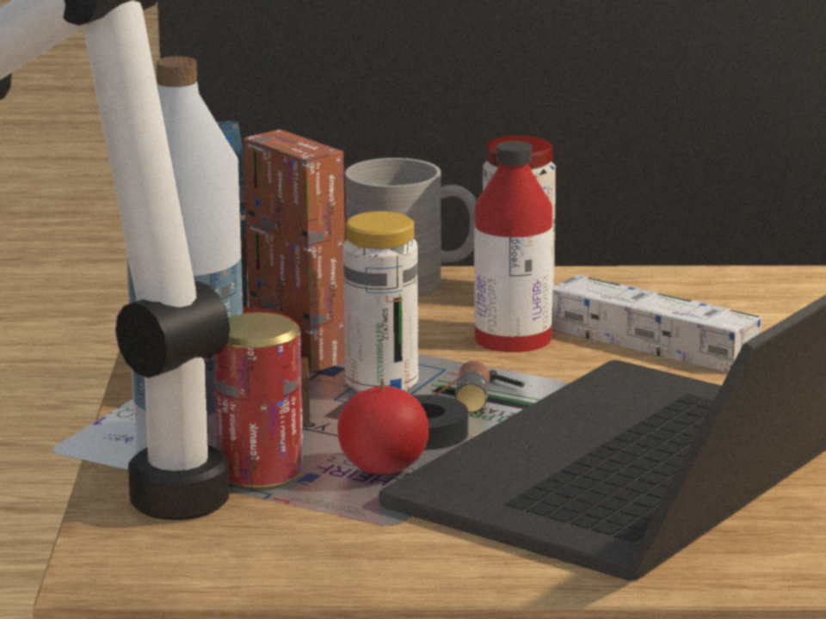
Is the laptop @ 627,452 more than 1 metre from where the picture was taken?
Yes
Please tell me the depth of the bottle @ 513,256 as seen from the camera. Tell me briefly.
2.27 metres, roughly.
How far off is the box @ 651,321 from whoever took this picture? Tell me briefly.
I'd estimate 2.28 metres.
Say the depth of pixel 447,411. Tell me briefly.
Estimated at 2.13 metres.
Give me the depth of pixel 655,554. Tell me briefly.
The depth is 1.88 metres.
